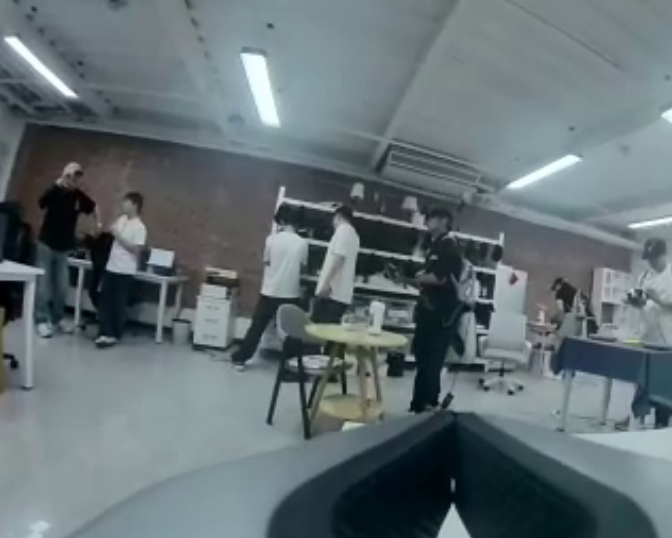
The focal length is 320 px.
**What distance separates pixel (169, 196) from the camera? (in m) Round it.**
about 4.45 m

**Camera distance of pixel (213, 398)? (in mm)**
about 2489 mm

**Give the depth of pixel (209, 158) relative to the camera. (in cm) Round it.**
about 451 cm

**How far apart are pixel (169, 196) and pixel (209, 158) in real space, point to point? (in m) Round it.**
about 0.75 m

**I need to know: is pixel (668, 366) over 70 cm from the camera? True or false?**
true

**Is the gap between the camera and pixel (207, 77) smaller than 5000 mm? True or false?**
true

